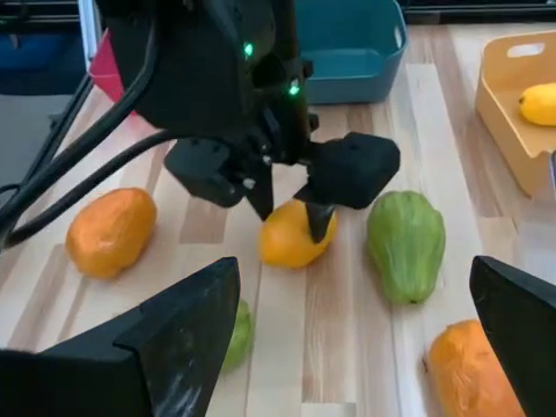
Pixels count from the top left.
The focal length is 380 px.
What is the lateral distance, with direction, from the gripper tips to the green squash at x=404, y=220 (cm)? Taken left-right from the claw, the green squash at x=404, y=220 is located 6.2 centimeters to the right.
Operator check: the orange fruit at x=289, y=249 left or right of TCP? Aligning the TCP with the orange fruit at x=289, y=249 requires a shift to the left.
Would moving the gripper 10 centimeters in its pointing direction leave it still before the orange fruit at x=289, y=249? Yep.
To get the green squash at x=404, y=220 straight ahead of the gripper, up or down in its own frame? For pointing at the green squash at x=404, y=220, the required vertical shift in the end effector's frame is down.
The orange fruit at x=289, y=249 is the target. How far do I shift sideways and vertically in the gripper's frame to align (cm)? The in-plane displacement from the gripper axis to the orange fruit at x=289, y=249 amounts to 3.9 centimeters to the left and 9.1 centimeters down.
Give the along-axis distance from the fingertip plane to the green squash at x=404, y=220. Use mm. The fingertips would come level with the green squash at x=404, y=220 after a forward move of 213 millimeters.
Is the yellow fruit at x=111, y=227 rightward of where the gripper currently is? Nope.
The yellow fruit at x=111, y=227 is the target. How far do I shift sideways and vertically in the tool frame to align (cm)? The alignment correction needed for the yellow fruit at x=111, y=227 in gripper coordinates is 19.9 centimeters to the left and 7.5 centimeters down.
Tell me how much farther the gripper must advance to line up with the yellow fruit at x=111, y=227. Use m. The axial distance from the jaws to the yellow fruit at x=111, y=227 is 0.215 meters.
